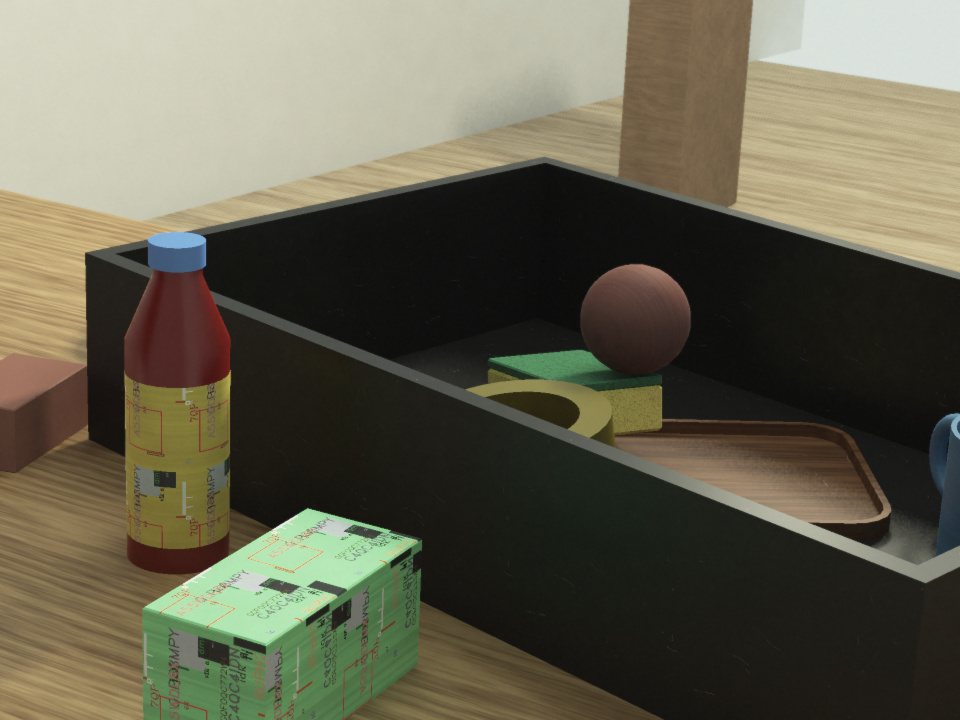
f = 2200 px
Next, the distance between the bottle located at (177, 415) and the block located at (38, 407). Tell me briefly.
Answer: Approximately 0.20 metres.
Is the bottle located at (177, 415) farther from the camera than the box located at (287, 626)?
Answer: Yes.
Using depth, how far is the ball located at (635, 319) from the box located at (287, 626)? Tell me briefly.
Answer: ~0.40 metres
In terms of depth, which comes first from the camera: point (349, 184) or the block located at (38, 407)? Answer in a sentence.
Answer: It's the block located at (38, 407).
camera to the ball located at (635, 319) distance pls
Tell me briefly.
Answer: Depth: 1.30 metres.
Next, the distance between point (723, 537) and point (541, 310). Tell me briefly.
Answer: Roughly 0.62 metres.
